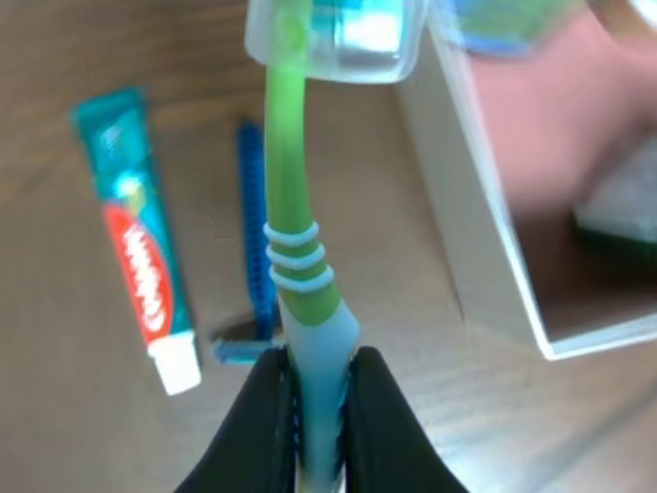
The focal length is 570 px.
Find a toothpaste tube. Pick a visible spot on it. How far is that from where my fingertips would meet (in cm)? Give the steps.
Where the fingertips would meet: at (301, 380), depth ~ 9.5 cm
Toothpaste tube: at (111, 118), depth ~ 27.9 cm
Ahead = object depth - fingertip depth = 27.9 - 9.5 = 18.4 cm
Right of the fingertips ~ -9.5 cm
Down from the fingertips ~ -6.3 cm
Distance = sqrt(ahead**2 + right**2 + down**2) = sqrt(18.4**2 + (-9.5)**2 + (-6.3)**2) = 21.6 cm
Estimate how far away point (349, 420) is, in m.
0.08
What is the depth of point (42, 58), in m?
0.29
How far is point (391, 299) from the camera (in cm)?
27.9
